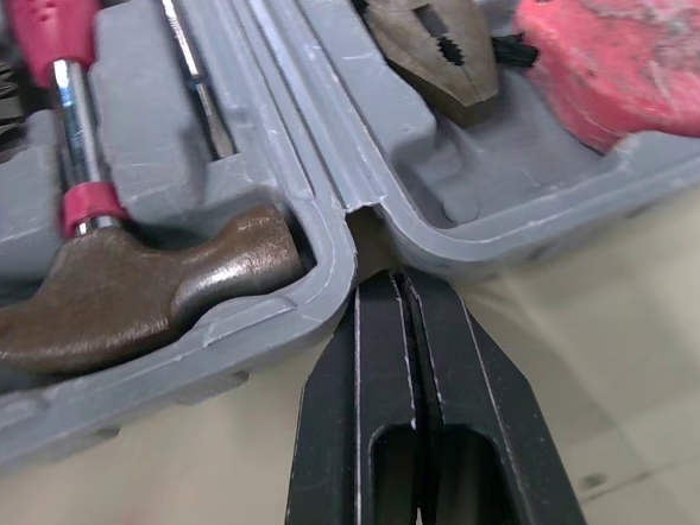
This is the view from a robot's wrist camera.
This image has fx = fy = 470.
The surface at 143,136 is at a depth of 9.7 cm.
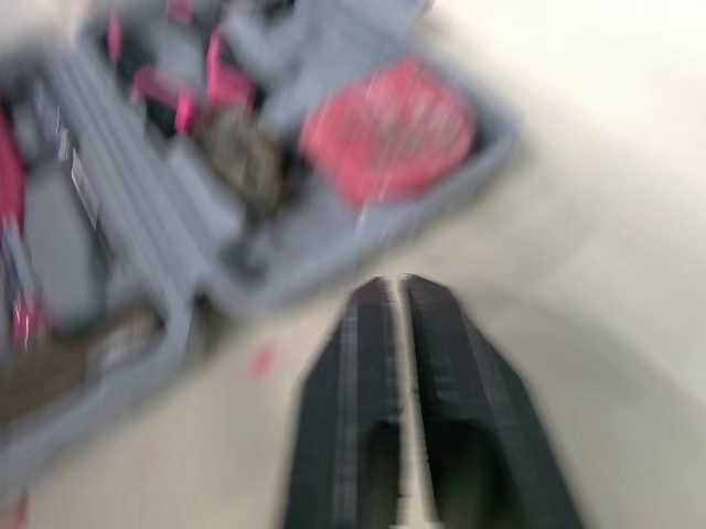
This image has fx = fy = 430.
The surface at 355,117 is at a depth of 15.7 cm.
